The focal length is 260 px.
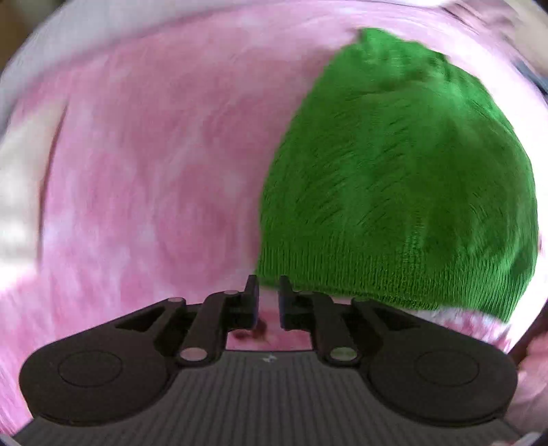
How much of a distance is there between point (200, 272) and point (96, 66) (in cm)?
52.3

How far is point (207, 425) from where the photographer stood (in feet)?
0.122

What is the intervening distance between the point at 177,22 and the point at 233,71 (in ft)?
0.986

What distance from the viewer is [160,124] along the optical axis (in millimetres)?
297

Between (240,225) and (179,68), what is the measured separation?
31.3 cm

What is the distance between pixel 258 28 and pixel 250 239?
0.442 metres

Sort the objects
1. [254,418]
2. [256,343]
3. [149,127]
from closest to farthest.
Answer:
[254,418] → [256,343] → [149,127]

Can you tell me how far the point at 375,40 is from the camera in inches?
14.08

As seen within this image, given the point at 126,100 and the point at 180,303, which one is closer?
the point at 180,303

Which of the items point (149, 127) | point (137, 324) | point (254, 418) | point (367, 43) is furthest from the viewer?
point (367, 43)

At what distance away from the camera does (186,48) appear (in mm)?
387

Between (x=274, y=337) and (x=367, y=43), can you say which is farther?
(x=367, y=43)

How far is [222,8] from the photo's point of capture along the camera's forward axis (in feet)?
1.491

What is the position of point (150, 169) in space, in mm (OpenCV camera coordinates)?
(-133, -56, 265)

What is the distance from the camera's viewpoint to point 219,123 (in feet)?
0.964

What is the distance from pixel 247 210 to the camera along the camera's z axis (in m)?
0.239

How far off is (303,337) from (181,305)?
0.471ft

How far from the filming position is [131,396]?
0.041 m

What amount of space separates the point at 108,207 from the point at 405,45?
22.26 inches

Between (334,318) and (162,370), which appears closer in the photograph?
(162,370)

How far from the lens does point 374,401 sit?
0.139ft

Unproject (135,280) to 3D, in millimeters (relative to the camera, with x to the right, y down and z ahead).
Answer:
(-124, 58, 212)

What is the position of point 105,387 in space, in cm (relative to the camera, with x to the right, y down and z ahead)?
(-3.8, 4.0, 4.1)
